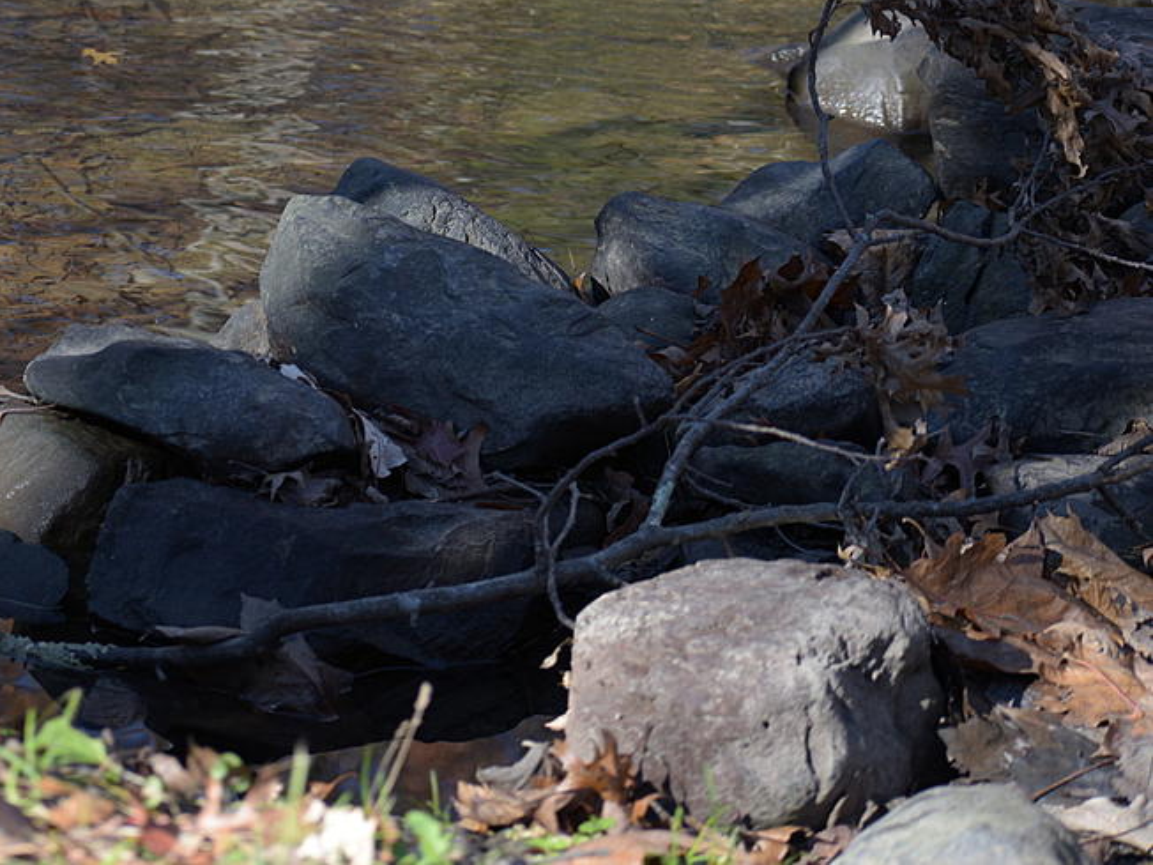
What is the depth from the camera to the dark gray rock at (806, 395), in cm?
974.2
